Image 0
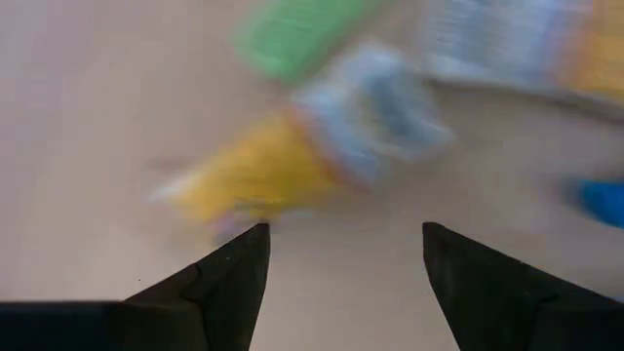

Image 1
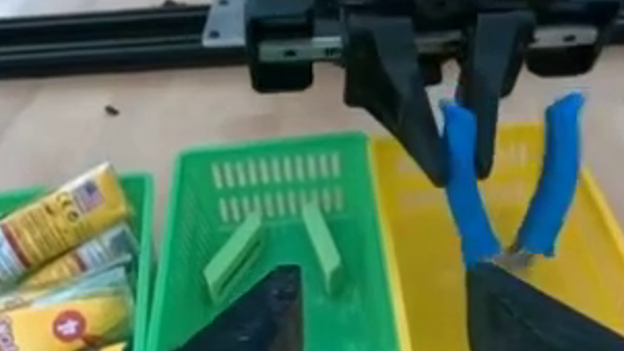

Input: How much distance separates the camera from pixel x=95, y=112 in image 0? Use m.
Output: 0.126 m
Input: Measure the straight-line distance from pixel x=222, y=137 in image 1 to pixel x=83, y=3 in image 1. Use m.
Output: 0.260 m
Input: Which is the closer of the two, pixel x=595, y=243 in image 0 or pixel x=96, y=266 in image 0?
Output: pixel x=595, y=243 in image 0
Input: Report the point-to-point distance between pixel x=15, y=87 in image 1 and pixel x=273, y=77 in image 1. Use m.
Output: 0.327 m
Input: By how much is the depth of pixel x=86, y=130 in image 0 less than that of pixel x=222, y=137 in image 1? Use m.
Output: 0.365 m
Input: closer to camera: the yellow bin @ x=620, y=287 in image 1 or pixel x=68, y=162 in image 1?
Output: the yellow bin @ x=620, y=287 in image 1
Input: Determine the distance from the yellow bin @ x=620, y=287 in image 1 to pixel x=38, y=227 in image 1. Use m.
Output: 0.293 m
